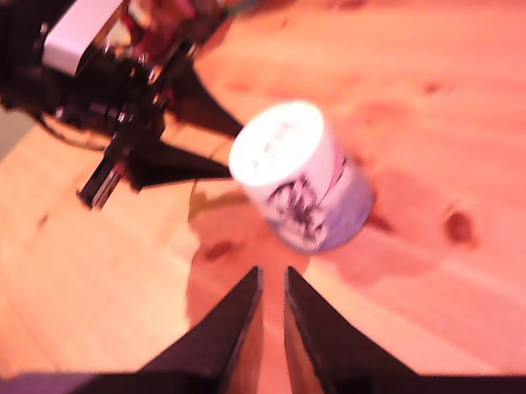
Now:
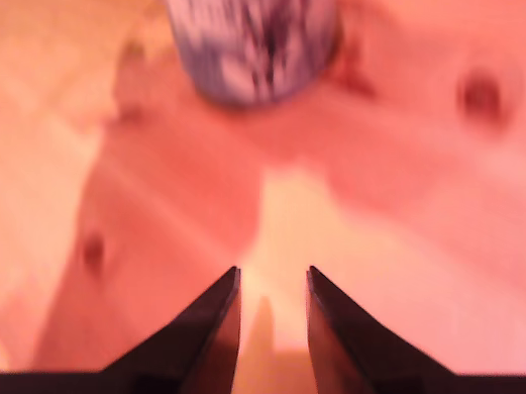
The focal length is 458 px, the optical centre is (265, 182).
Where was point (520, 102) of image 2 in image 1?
[487, 235]
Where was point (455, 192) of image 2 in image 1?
[448, 302]
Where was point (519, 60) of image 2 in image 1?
[485, 203]
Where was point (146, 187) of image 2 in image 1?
hidden
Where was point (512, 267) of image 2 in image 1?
[485, 354]
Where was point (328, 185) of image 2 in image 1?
[366, 299]
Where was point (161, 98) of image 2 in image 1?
[243, 234]
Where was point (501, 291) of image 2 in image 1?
[479, 370]
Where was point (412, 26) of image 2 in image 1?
[413, 176]
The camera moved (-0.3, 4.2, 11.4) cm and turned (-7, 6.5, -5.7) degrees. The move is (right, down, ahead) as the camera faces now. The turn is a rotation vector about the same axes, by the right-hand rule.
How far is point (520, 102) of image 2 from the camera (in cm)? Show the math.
In image 1: (487, 235)
Lens distortion: small
Without the rotation = (487, 235) rotated by (7, -6.5, 5.7) degrees = (421, 196)
Shift in x = 421 − 520 = -99 px
Pixels from centre = 421 − 265 = 156 px
Depth = (focal length × move right − pixels from centre × move ahead) ÷ shift = (458 × (-0.3) − 156 × 11.4) ÷ (-99) = (-137.4 − 1778.4) ÷ (-99) = -1915.8 ÷ (-99) = 19.4 cm
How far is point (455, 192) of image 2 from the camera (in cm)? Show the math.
In image 1: (448, 302)
Lens distortion: small
Without the rotation = (448, 302) rotated by (7, -6.5, 5.7) degrees = (377, 255)
Shift in x = 377 − 455 = -78 px
Pixels from centre = 377 − 265 = 112 px
Depth = (focal length × move right − pixels from centre × move ahead) ÷ shift = (458 × (-0.3) − 112 × 11.4) ÷ (-78) = (-137.4 − 1276.8) ÷ (-78) = -1414.2 ÷ (-78) = 18.1 cm
